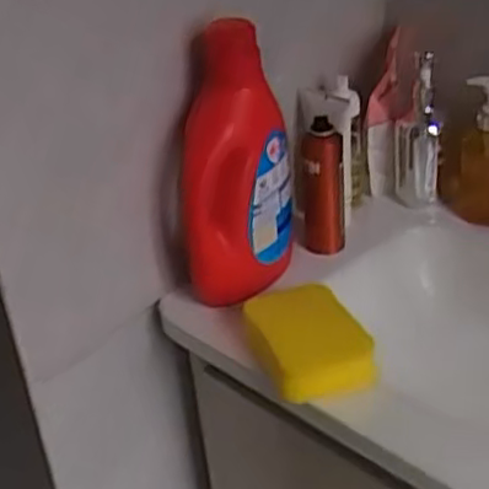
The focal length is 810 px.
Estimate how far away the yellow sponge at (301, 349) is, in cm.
77.6
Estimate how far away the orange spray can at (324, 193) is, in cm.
91.9
